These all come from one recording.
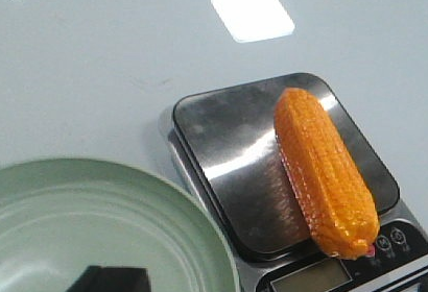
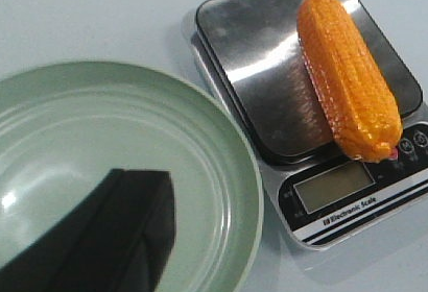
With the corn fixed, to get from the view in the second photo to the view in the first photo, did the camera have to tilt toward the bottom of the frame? no
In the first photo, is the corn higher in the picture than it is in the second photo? no
